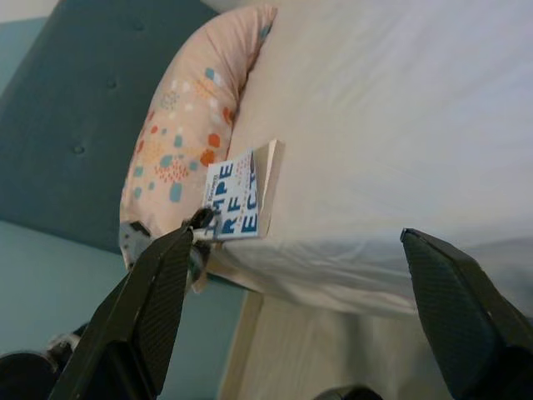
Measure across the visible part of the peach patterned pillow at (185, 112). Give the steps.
True size: about 19.0 cm
Edge pixels: (151, 100), (231, 129)
Size in pixels = sqrt((231 - 151)^2 + (129 - 100)^2) = 85 px
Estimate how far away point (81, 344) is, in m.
0.066
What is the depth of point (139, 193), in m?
0.623
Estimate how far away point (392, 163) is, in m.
0.247
